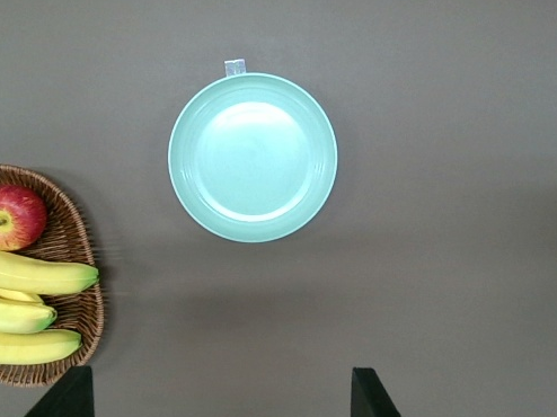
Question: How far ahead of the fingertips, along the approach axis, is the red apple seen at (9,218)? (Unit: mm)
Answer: approx. 317 mm

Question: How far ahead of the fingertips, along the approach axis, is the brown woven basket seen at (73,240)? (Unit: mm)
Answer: approx. 366 mm

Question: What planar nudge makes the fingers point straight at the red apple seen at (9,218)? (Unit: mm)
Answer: left 256 mm, up 27 mm

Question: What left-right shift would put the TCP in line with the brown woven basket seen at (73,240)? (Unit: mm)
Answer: left 207 mm

